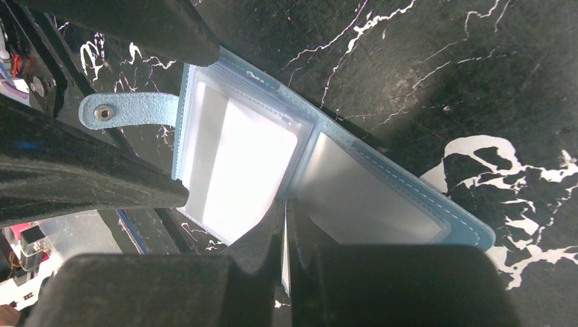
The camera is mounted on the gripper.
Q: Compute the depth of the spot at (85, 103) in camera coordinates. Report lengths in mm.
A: 151 millimeters
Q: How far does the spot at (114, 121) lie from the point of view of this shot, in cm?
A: 16.6 centimeters
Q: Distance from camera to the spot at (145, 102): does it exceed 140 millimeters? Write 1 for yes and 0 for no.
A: 1
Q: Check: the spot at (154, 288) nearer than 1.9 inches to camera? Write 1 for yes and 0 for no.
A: 1
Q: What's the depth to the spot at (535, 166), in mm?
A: 90 millimeters
